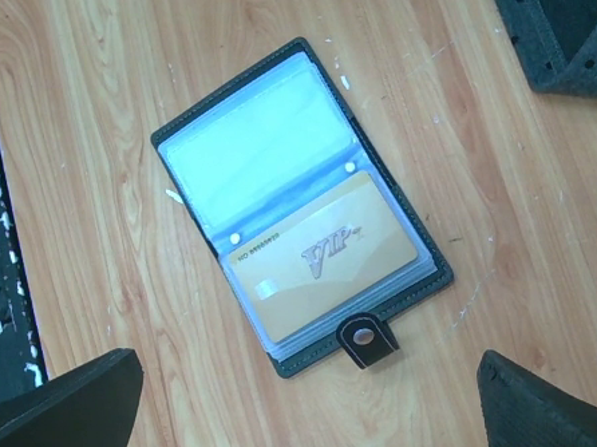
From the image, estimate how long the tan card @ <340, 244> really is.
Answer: It comes to about 84 millimeters.
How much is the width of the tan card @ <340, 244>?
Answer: 52 millimeters, roughly.
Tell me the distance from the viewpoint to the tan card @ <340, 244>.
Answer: Around 289 millimeters.
